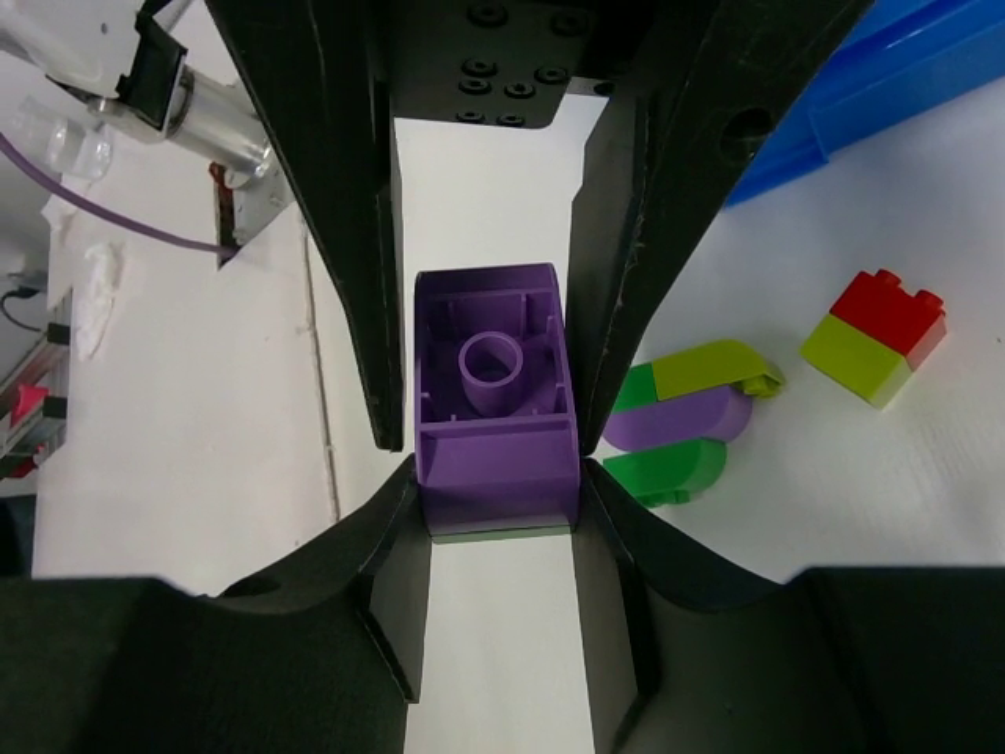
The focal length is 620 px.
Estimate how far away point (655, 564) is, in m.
0.084
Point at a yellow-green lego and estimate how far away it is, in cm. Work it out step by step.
Position in the image: (867, 368)
Endpoints: (813, 333), (899, 388)
Size in the image = √((899 − 813)² + (388 − 333)²) = 102 px
Actual size ≈ 3.8 cm
Depth = focal length × actual size / size in the image = 620 × 3.8 / 102 = 23.1 cm
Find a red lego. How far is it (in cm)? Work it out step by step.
Position in the image: (873, 305)
Endpoints: (852, 283), (937, 342)
Size in the image = √((937 − 852)² + (342 − 283)²) = 103 px
Actual size ≈ 3.8 cm
Depth = focal length × actual size / size in the image = 620 × 3.8 / 103 = 22.9 cm
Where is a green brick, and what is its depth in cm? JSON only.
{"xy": [665, 475], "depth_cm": 26.5}
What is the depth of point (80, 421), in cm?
76.6
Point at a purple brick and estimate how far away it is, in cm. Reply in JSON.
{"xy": [497, 446], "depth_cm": 12.5}
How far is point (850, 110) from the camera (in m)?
0.236
